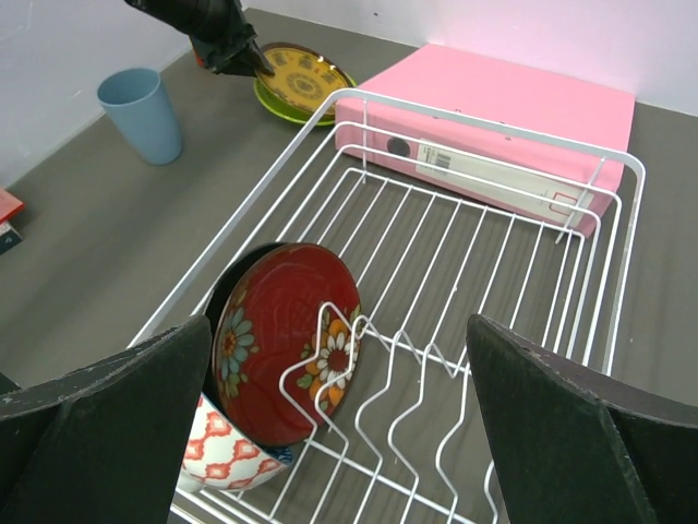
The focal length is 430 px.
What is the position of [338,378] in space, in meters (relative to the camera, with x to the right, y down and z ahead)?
(-0.009, 0.101, 0.386)

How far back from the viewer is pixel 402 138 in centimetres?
47.4

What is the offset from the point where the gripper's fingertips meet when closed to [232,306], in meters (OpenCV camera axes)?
(-0.074, 0.007, 0.138)

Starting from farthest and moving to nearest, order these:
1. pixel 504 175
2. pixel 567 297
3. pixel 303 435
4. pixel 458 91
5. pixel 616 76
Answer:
pixel 616 76 > pixel 458 91 > pixel 504 175 > pixel 567 297 > pixel 303 435

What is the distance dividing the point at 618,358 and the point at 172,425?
40.4cm

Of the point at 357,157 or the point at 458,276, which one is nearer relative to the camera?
the point at 458,276

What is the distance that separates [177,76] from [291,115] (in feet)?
0.851

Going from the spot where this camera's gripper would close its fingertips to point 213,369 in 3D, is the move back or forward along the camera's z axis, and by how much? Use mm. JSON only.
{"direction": "forward", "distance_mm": 127}

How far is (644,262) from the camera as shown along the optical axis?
444 millimetres

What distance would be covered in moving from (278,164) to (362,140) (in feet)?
0.520

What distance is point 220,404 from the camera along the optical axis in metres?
0.281

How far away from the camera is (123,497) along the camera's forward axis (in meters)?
0.090

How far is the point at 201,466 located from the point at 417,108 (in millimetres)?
369

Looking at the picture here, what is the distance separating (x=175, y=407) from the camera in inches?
4.60

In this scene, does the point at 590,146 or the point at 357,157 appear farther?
the point at 357,157

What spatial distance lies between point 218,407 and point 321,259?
13.5 cm

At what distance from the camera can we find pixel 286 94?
1.879 ft

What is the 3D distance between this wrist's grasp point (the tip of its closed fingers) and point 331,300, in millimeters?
220

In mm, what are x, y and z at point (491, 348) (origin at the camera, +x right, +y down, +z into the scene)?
(42, 24, 125)

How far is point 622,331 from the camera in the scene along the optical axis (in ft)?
1.320

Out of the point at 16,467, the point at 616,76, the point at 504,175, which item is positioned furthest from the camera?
the point at 616,76

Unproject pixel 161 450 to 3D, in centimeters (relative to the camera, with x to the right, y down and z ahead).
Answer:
(-4.8, 4.7, 10.9)

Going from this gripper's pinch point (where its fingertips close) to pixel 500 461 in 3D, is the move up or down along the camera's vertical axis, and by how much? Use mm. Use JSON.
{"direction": "down", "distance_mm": 34}

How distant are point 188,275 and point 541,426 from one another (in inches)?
11.60

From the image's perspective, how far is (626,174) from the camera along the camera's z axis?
51.7 centimetres

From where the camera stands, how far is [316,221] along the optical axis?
1.652ft
